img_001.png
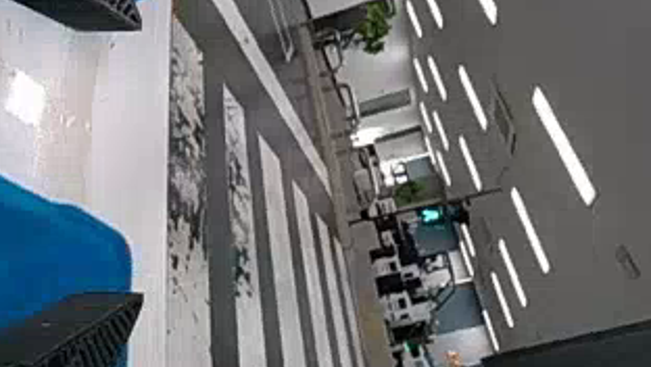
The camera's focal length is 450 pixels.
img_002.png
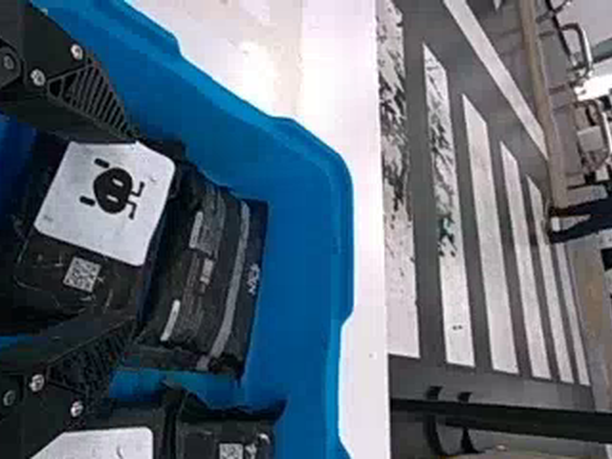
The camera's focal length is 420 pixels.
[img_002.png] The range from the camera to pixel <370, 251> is 0.47 m.
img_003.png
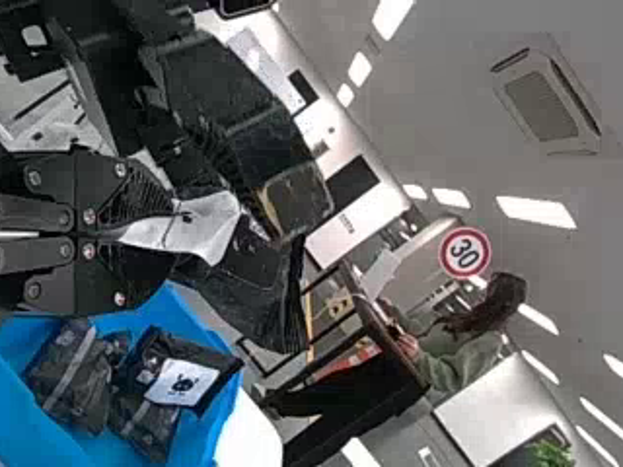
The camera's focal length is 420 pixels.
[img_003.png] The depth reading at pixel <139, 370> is 0.43 m.
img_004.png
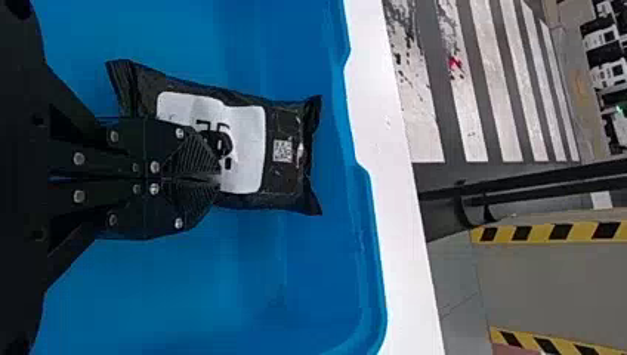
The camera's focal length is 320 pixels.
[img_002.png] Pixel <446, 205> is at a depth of 2.76 m.
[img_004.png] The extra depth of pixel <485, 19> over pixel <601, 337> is 1.20 m.
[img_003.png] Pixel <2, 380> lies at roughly 0.29 m from the camera.
